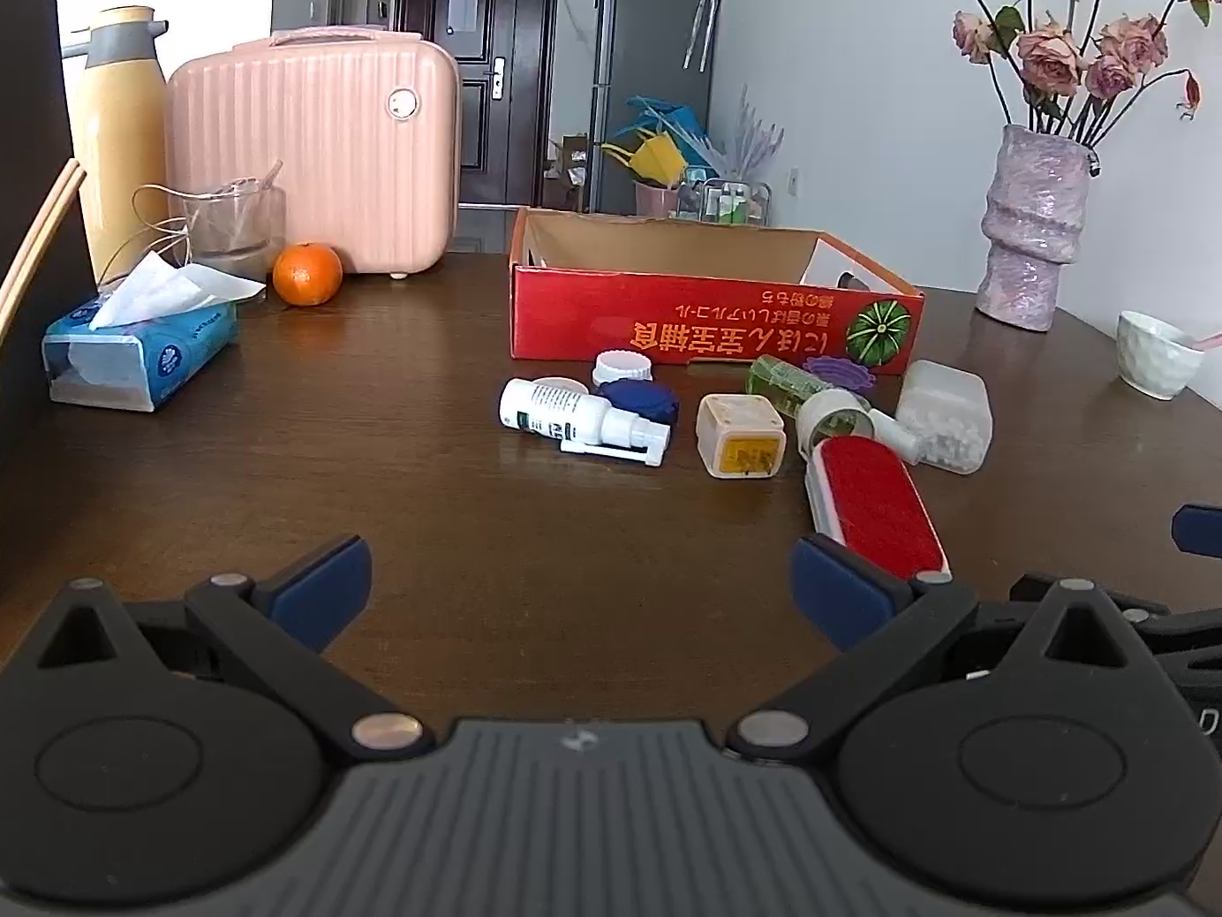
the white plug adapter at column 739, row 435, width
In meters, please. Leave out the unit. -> 0.050
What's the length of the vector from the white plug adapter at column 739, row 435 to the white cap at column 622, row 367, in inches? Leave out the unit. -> 4.7
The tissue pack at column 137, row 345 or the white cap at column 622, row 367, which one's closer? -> tissue pack
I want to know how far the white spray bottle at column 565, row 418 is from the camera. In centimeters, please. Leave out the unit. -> 36.5
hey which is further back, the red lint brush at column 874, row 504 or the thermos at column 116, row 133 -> thermos
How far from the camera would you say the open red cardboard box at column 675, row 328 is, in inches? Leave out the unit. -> 18.7
